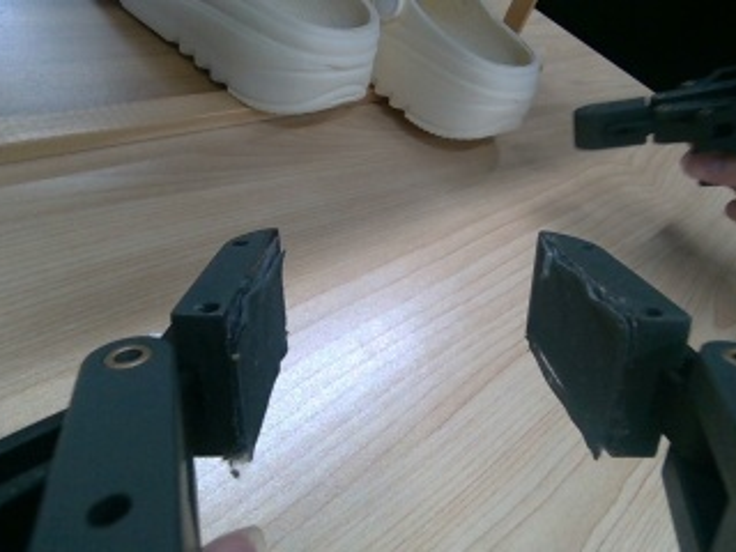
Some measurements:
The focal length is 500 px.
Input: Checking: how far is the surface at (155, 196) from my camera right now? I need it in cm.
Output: 23.2 cm
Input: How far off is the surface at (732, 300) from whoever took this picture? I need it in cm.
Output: 31.9 cm
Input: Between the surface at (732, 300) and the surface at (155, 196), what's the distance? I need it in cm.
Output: 35.1 cm
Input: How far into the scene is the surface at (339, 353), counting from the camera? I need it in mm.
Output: 207 mm
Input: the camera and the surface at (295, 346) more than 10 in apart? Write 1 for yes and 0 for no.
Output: 0
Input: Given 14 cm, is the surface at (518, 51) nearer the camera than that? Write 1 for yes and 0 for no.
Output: 0
